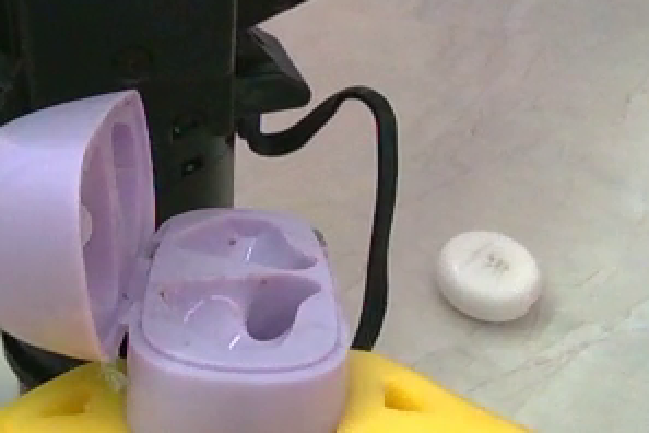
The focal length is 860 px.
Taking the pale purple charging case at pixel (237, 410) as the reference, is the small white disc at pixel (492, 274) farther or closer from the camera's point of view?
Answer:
farther
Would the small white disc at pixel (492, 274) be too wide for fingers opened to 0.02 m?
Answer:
yep
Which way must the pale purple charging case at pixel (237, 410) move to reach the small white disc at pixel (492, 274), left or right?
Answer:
right
